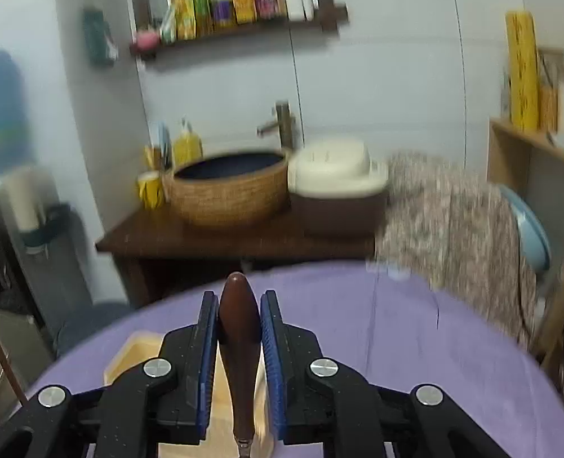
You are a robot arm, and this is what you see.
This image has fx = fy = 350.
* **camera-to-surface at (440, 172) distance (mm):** 825
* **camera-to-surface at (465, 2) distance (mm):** 873
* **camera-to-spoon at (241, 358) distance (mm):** 112
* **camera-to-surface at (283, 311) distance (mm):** 576
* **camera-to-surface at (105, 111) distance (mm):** 979
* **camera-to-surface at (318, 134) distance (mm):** 1170
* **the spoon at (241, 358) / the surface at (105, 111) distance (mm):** 1115
